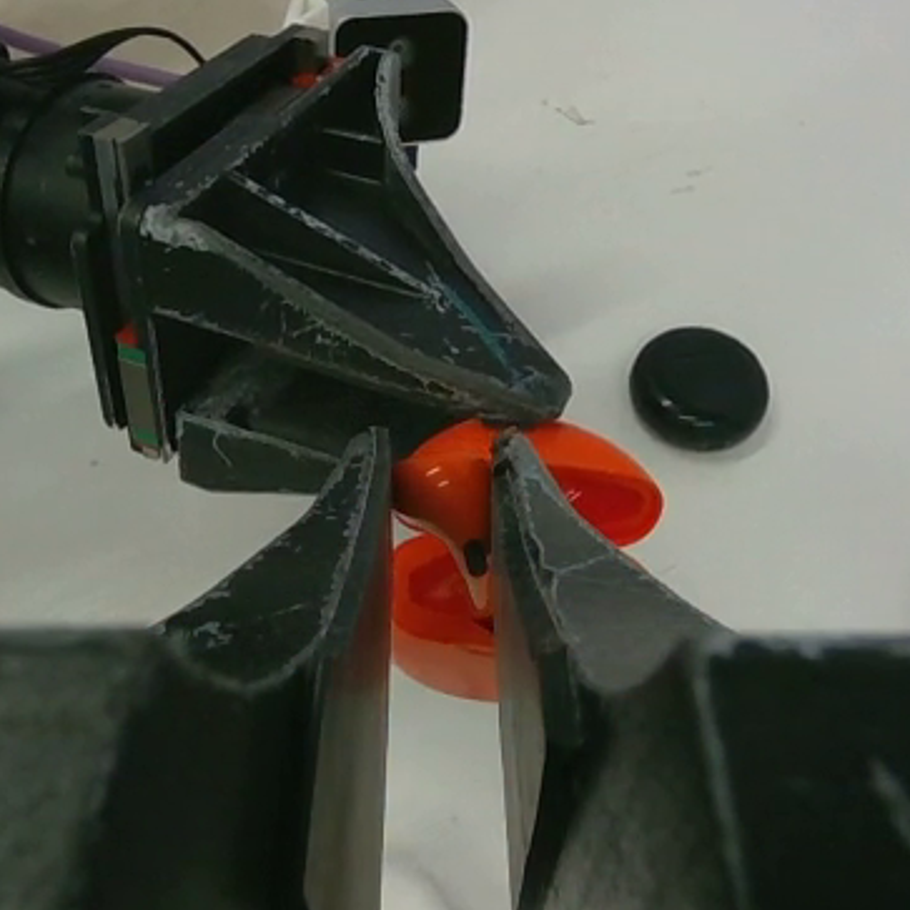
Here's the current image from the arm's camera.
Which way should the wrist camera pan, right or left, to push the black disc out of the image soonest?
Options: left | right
left
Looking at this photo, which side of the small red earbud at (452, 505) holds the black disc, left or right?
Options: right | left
right
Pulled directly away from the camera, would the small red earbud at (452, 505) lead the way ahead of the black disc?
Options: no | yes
no
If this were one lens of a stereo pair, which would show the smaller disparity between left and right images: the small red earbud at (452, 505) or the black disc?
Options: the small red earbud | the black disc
the black disc
